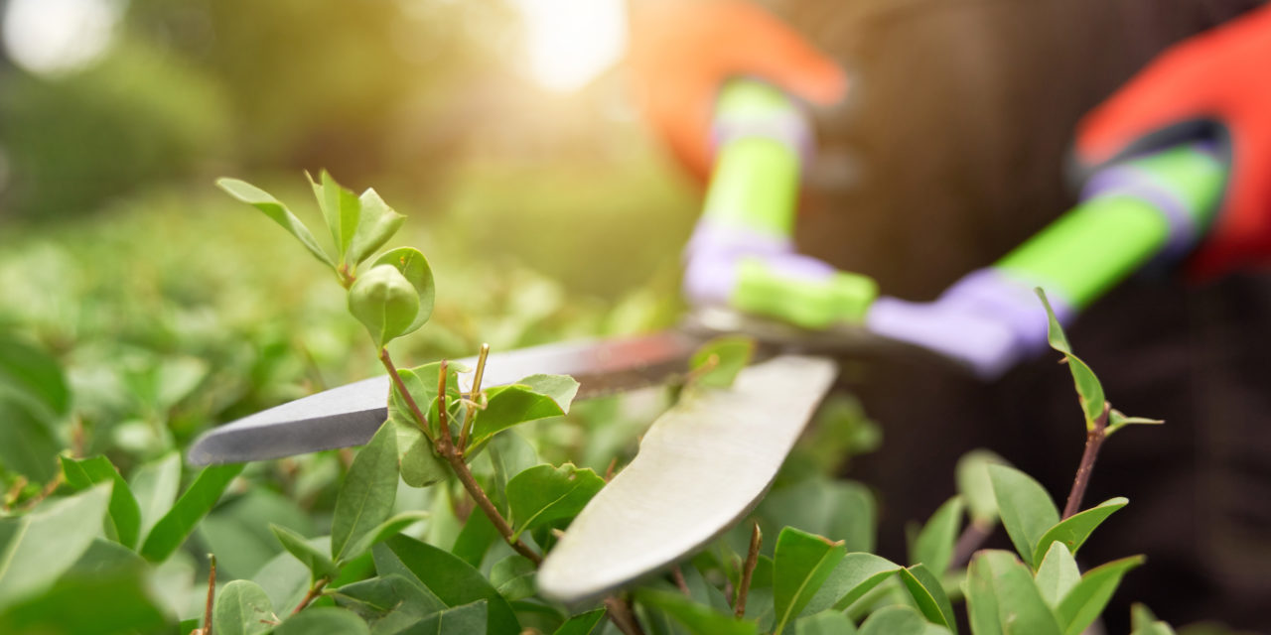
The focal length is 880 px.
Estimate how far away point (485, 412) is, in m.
0.272
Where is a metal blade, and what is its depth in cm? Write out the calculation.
Position in the image: (371, 395)
Endpoints: (189, 452), (699, 341)
Size in pixels = √((699 - 189)² + (452 - 341)²) = 522 px
Actual size ≈ 17.5 cm
Depth = focal length × actual size / size in pixels = 880 × 17.5 / 522 = 29.5 cm
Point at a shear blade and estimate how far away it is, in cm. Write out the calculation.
Position in the image: (688, 477)
Endpoints: (548, 597), (830, 361)
Size in pixels = √((830 - 548)² + (597 - 361)²) = 368 px
Actual size ≈ 12.1 cm
Depth = focal length × actual size / size in pixels = 880 × 12.1 / 368 = 28.9 cm
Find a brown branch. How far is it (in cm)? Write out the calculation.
Position in the image: (1087, 462)
Endpoints: (1067, 517), (1107, 403)
Size in pixels = √((1107 - 1067)² + (517 - 403)²) = 121 px
Actual size ≈ 4.1 cm
Depth = focal length × actual size / size in pixels = 880 × 4.1 / 121 = 29.8 cm
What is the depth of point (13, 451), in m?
0.383
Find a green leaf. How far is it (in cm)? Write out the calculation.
Position in the image: (365, 494)
Endpoints: (339, 561), (391, 427)
Size in pixels = √((391 - 339)² + (561 - 427)²) = 144 px
Actual size ≈ 4.5 cm
Depth = focal length × actual size / size in pixels = 880 × 4.5 / 144 = 27.5 cm
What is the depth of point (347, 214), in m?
0.264
